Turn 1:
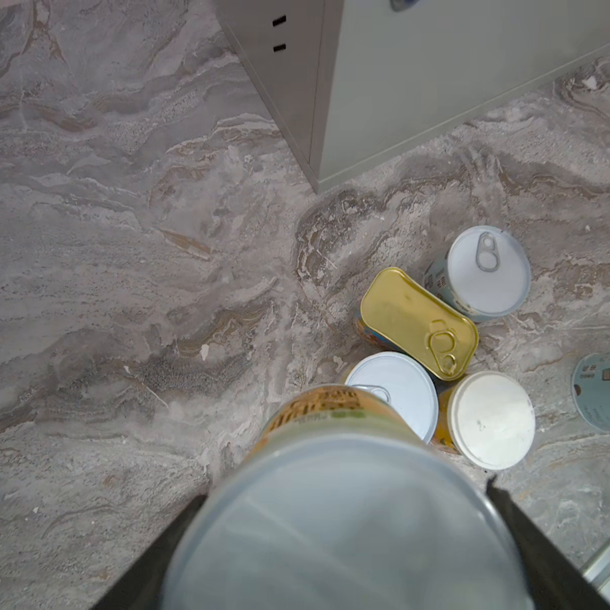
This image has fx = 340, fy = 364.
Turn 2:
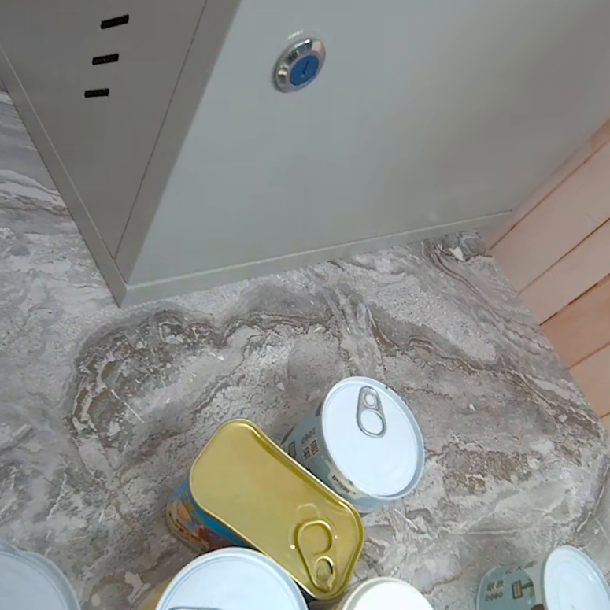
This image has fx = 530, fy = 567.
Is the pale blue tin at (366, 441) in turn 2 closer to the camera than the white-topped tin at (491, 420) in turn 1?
Nope.
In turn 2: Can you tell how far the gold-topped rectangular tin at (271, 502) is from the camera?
Approximately 28.0 centimetres.
